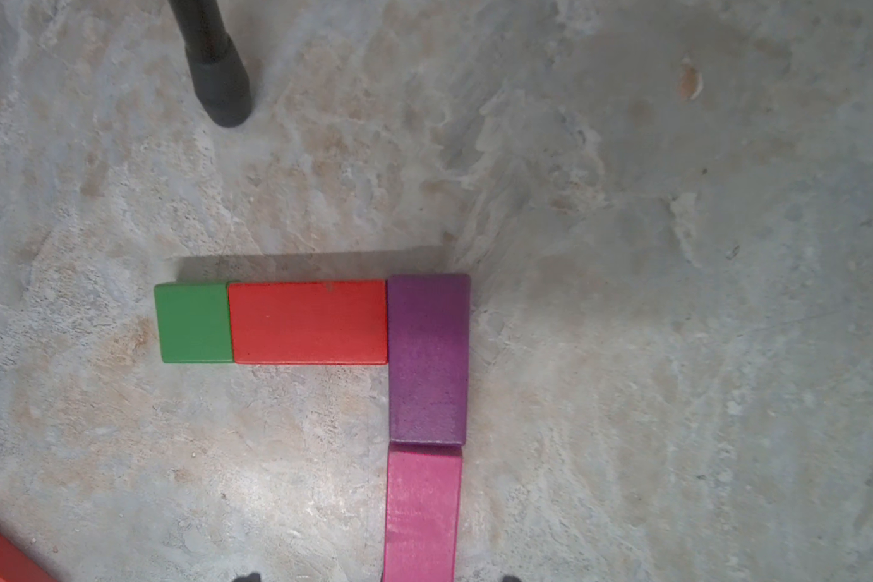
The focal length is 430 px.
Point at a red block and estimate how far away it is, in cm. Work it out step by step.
Location: (297, 323)
Endpoints: (231, 322), (386, 322)
Span in the image = 386 - 231 = 155 px
Actual span: about 6.1 cm
Distance from the camera = focal length * actual span / span in the image = 430 * 6.1 / 155 = 16.9 cm
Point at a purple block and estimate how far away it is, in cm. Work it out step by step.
Location: (427, 299)
Endpoints: (428, 275), (428, 443)
Span in the image = 443 - 275 = 168 px
Actual span: about 6.0 cm
Distance from the camera = focal length * actual span / span in the image = 430 * 6.0 / 168 = 15.4 cm
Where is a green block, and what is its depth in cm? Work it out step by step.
Location: (191, 307)
Endpoints: (190, 284), (197, 362)
Span in the image = sqrt((197 - 190)^2 + (362 - 284)^2) = 78 px
Actual span: about 2.9 cm
Distance from the camera = focal length * actual span / span in the image = 430 * 2.9 / 78 = 16.0 cm
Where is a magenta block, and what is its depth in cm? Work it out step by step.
Location: (422, 467)
Endpoints: (386, 520), (457, 524)
Span in the image = sqrt((457 - 386)^2 + (524 - 520)^2) = 71 px
Actual span: about 2.8 cm
Distance from the camera = focal length * actual span / span in the image = 430 * 2.8 / 71 = 17.0 cm
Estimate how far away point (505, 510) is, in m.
0.18
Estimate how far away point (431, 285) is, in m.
0.15
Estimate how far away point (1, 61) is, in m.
0.18
